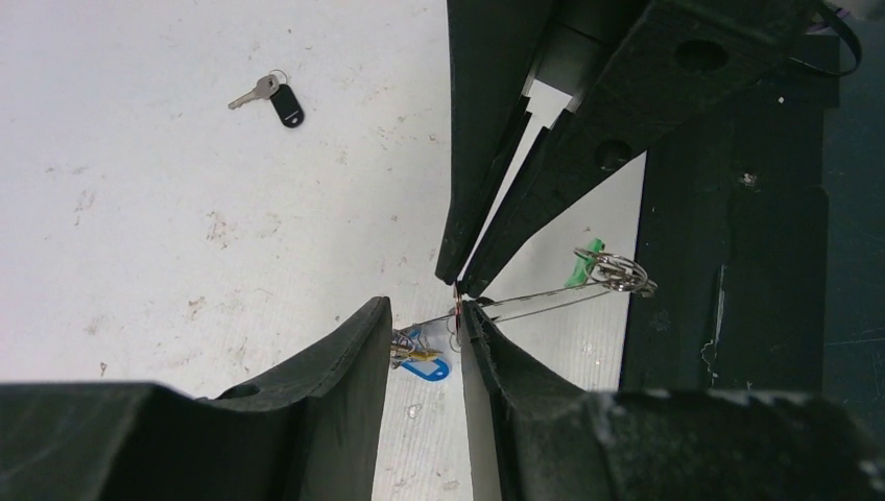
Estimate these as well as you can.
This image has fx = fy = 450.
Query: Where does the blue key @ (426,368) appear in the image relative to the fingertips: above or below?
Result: Below
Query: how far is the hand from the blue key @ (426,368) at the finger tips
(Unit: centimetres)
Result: About 21.3 cm
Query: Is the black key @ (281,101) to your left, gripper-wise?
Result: Yes
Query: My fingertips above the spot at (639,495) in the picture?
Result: Yes
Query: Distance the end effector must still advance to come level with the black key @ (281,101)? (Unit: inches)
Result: About 11.4 in
